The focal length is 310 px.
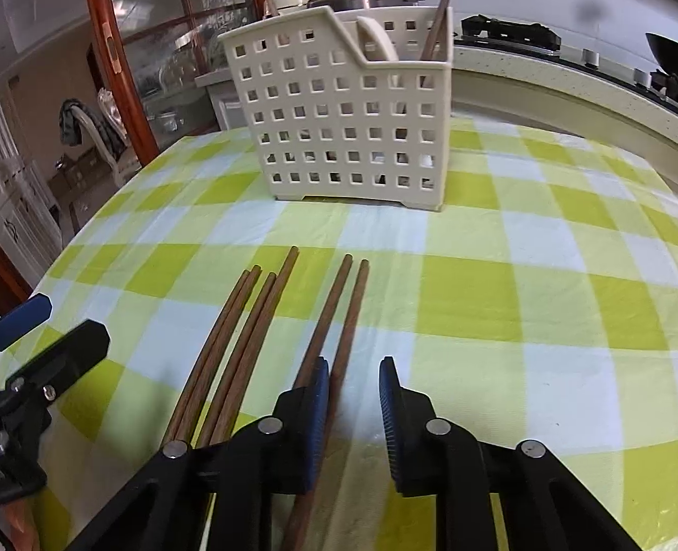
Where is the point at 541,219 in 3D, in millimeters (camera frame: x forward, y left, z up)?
(195, -151, 44)

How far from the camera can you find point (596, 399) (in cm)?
10.2

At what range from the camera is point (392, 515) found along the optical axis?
0.092 m

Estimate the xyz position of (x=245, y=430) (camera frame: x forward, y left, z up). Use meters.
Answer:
(0.072, 0.025, -0.041)

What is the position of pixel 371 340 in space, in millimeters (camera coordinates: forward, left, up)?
(151, -16, -32)

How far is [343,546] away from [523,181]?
0.956 feet

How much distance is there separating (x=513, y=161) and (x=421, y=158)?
0.145 metres

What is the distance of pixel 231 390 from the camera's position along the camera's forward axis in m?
0.140

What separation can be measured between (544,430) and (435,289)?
0.095m

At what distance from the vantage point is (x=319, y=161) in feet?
0.705

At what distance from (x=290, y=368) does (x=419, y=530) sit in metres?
0.096

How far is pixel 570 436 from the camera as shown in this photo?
95 mm

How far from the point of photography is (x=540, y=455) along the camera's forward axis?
56mm

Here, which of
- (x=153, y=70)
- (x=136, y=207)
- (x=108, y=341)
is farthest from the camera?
(x=153, y=70)

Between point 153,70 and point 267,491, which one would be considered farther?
point 153,70

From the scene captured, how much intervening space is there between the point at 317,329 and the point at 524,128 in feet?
1.241

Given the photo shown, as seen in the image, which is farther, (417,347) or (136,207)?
(136,207)

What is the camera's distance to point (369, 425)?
121 mm

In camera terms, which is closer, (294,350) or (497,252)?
(294,350)

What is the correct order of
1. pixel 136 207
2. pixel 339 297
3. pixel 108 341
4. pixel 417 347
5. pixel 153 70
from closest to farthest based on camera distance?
pixel 108 341
pixel 417 347
pixel 339 297
pixel 136 207
pixel 153 70

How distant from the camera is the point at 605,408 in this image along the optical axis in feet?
0.319

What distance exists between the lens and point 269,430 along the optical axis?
73mm

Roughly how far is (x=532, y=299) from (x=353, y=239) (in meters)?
0.119
